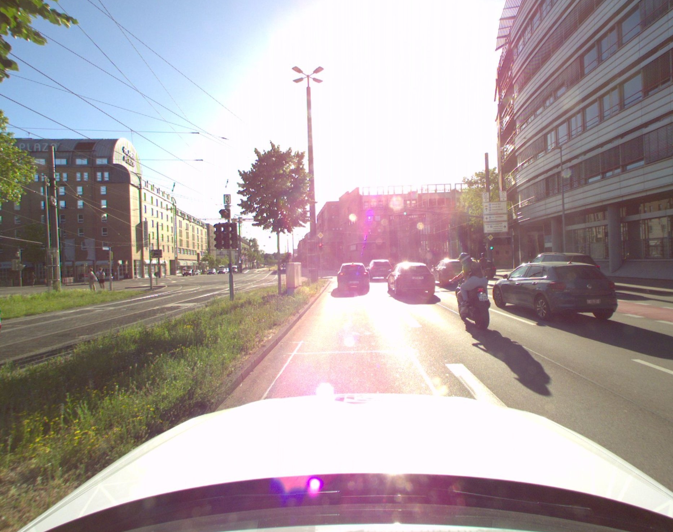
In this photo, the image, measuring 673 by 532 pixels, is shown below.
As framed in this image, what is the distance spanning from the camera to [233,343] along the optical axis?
606 centimetres

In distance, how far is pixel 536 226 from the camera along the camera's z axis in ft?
112

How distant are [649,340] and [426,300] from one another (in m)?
7.40

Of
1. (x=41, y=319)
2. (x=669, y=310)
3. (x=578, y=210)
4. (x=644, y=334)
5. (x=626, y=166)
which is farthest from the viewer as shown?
(x=578, y=210)

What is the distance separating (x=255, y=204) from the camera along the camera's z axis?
14.2m

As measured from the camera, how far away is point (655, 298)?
11851 millimetres

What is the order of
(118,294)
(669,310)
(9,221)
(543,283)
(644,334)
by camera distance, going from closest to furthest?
(644,334) → (543,283) → (669,310) → (118,294) → (9,221)

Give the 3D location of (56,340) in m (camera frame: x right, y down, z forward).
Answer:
(-6.77, 1.78, 9.03)

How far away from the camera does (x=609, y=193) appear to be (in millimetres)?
18695

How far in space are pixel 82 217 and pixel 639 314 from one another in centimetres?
8763

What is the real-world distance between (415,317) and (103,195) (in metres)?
81.9

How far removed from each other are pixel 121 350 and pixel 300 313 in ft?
14.5

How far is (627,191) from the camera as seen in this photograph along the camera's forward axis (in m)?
17.5

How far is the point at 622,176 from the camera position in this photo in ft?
57.9

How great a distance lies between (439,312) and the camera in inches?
398

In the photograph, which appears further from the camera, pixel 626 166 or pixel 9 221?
pixel 9 221

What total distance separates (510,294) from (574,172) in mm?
17353

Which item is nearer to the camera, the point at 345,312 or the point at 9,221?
the point at 345,312

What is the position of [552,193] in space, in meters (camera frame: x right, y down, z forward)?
(16.05, -5.30, 24.86)

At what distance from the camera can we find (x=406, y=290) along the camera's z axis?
586 inches

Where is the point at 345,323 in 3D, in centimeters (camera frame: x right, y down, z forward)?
(24, 138, 854)

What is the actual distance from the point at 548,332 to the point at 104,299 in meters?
21.5
